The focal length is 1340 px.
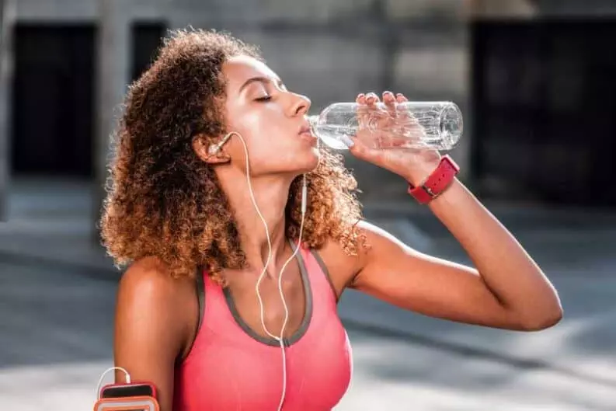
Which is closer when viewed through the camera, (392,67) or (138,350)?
(138,350)

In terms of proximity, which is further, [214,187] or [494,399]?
[494,399]

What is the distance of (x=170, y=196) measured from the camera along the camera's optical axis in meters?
3.27

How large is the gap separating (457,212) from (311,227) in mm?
409

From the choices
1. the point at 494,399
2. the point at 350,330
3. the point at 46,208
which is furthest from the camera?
the point at 46,208

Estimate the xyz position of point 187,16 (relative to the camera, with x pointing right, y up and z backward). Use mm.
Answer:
(-1806, 2831, -20062)

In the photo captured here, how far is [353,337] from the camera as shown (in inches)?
369

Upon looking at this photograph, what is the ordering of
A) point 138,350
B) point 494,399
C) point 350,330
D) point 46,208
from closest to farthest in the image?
point 138,350 < point 494,399 < point 350,330 < point 46,208

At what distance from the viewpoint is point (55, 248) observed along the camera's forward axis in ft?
47.6

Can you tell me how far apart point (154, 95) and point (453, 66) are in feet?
53.2

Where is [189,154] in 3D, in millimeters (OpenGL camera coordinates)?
(-293, 127, -3303)

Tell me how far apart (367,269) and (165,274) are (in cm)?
69

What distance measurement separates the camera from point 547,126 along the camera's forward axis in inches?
771

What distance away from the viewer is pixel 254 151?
3299 mm

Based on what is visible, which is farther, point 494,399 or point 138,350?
point 494,399

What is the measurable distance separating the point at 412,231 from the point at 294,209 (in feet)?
37.8

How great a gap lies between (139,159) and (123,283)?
1.18 ft

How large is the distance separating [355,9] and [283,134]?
16.4m

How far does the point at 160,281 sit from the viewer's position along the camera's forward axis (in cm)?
309

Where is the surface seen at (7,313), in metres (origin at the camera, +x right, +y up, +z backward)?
(-2.33, -0.84, -10.35)

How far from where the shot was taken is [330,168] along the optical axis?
3.73 m

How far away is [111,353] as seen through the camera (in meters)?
8.55

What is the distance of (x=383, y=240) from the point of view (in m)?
3.62
